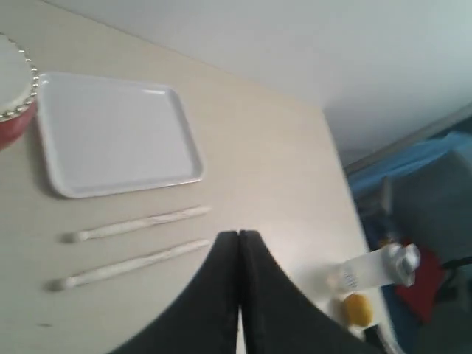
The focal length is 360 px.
Say how the jaws should travel, in their own frame, to arrive at the drum. Roughly is fine.

My fingers reach the drum once I move 229 millimeters left, 22 millimeters up and 293 millimeters forward.

